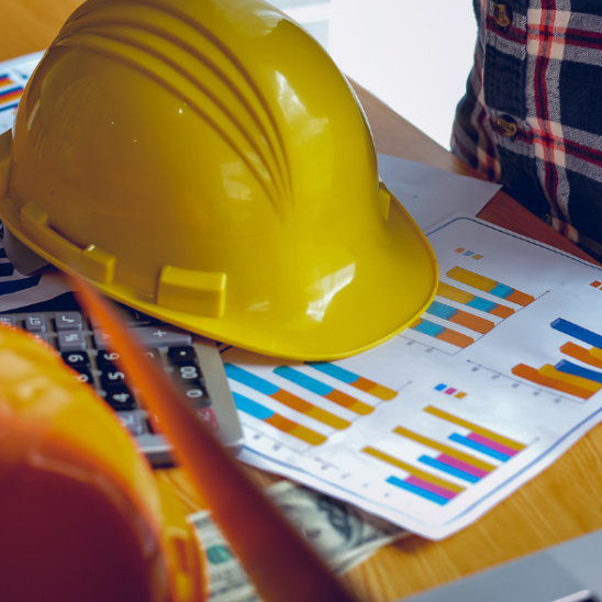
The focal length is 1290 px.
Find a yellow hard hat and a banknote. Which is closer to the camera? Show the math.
Yellow hard hat: pixel (212, 173), depth: about 66.9 cm
Banknote: pixel (333, 524), depth: about 59.1 cm
Comparison: 59.1 < 66.9
Answer: banknote
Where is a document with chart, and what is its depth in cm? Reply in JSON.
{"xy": [470, 381], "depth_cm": 67.3}
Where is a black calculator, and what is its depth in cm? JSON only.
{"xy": [102, 361], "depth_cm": 64.6}
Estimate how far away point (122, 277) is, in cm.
69.2
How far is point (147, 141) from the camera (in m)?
0.669
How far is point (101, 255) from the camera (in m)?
0.693
